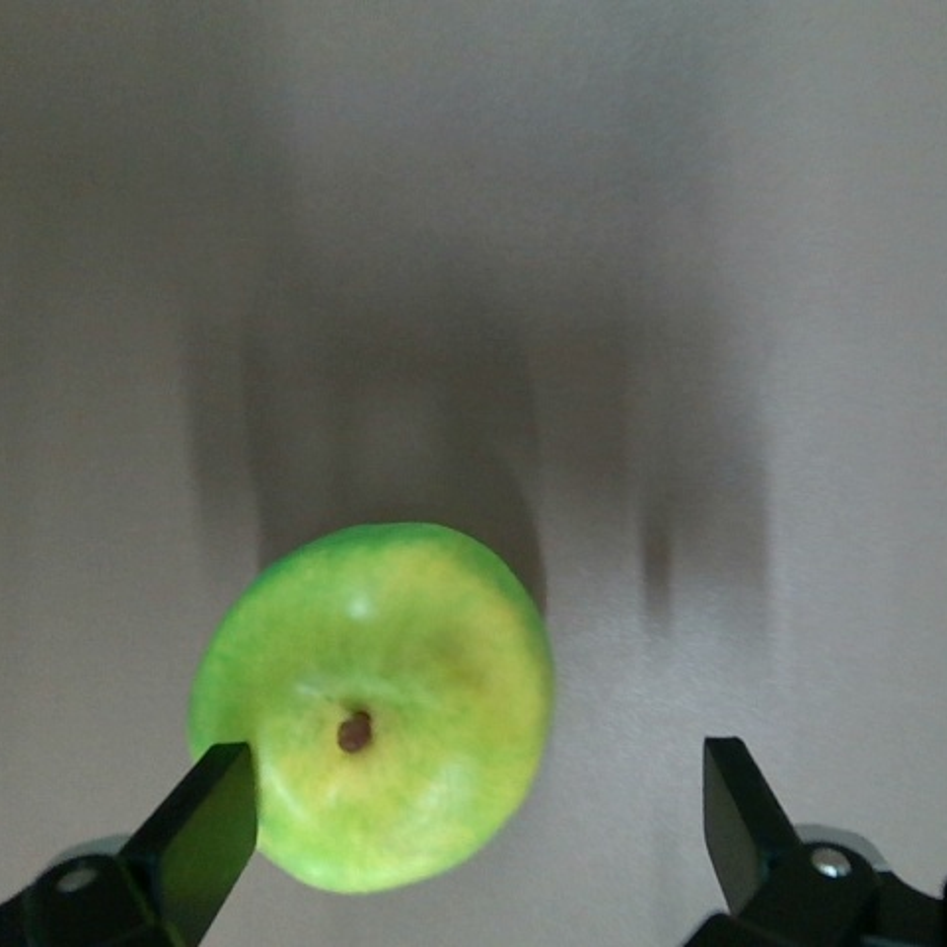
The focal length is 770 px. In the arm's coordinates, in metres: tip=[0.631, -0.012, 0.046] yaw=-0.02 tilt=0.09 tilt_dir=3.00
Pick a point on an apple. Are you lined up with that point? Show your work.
Apple: pixel (373, 703)
Where the gripper would land: (479, 754)
Error right in the picture ~ -0.016 m
Error up in the picture ~ 0.019 m
Picture right, in the arm's axes = (cos(yaw), sin(yaw)) = (cos(-0.02), sin(-0.02)) = (1.000, -0.020)
Picture up, in the arm's axes = (-sin(yaw), cos(yaw)) = (0.020, 1.000)
Move = error right * picture right + error up * picture up = -0.016 * (1.000, -0.020) + 0.019 * (0.020, 1.000) = (-0.016, 0.019) m
Target = tip + move = (0.631, -0.012) + (-0.016, 0.019) = (0.615, 0.007) m
Length of the move = sqrt((-0.016)**2 + 0.019**2) = 0.025 m
Lined up (within 0.02 m)? 0.025 >= 0.02, so no
